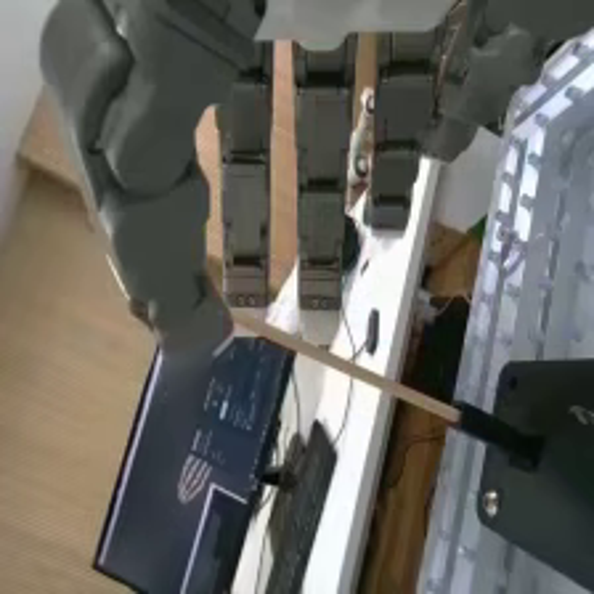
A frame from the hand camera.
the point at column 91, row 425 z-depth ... 233 cm
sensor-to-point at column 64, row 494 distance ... 227 cm
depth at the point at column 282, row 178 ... 264 cm
